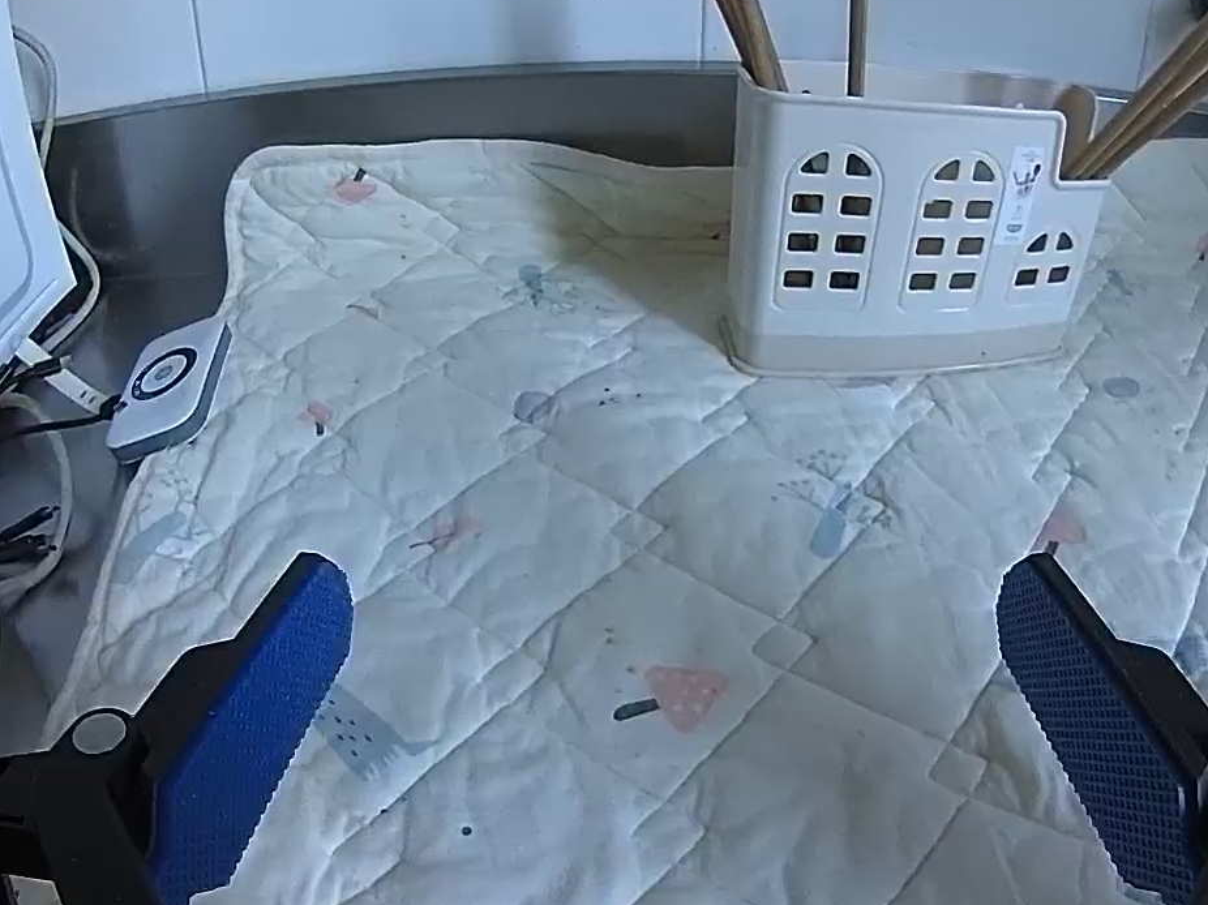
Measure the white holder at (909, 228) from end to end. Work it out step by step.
Real size: about 15.5 cm
Endpoints: (910, 371), (926, 72)
Apparent size = sqrt((926 - 910)^2 + (371 - 72)^2) = 299 px
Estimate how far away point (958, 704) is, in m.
0.24
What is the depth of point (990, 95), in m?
0.39
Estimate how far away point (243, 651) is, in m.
0.08
